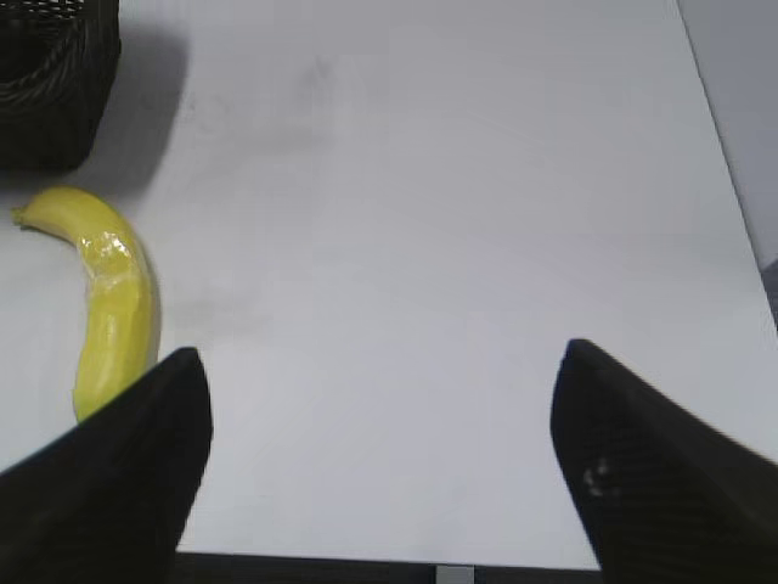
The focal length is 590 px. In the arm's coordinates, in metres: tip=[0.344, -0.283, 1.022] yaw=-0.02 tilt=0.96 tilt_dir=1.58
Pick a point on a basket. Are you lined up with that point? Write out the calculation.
Basket: at (61, 45)
Where the gripper would land if lowered vertically: (396, 539)
Offset right in the image ~ -0.200 m
Offset up in the image ~ 0.272 m
Image right, in the arm's axes = (cos(yaw), sin(yaw)) = (cos(-0.02), sin(-0.02)) = (1.000, -0.020)
Image up, in the arm's axes = (-sin(yaw), cos(yaw)) = (0.020, 1.000)
Move = offset right * image right + offset up * image up = -0.200 * (1.000, -0.020) + 0.272 * (0.020, 1.000) = (-0.195, 0.276) m
New position = tip + move = (0.344, -0.283) + (-0.195, 0.276) = (0.149, -0.007) m
Distance to move = sqrt((-0.195)**2 + 0.276**2) = 0.338 m
Lined up (within 0.02 m)? 0.338 >= 0.02, so no
